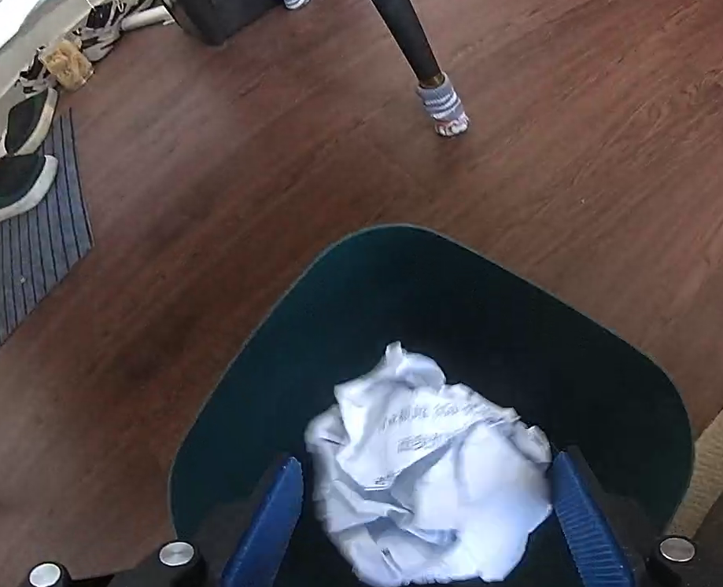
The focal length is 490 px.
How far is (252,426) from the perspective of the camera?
28.5 centimetres

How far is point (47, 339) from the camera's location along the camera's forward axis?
715mm

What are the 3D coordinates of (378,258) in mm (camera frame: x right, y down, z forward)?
(9, -20, 278)

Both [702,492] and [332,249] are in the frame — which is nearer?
[332,249]

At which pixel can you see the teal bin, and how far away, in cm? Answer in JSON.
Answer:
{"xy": [286, 350], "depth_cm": 28.1}

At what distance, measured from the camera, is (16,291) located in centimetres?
79.7

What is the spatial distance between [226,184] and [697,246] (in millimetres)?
662

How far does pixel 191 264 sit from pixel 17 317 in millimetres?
447

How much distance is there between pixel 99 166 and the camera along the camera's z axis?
0.855 meters

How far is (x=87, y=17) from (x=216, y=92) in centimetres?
67.3

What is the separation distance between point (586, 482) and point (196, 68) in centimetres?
103.3

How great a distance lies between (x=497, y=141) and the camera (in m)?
0.613

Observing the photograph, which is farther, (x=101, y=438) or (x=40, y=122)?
(x=40, y=122)

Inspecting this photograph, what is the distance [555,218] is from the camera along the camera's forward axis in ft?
1.787

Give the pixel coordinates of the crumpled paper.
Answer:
[427, 483]

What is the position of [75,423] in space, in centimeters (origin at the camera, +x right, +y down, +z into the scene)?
(-44.8, 18.7, 63.0)

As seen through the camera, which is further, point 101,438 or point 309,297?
point 101,438

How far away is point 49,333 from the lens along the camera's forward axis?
28.29 inches

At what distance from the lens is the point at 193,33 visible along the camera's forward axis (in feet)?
3.023
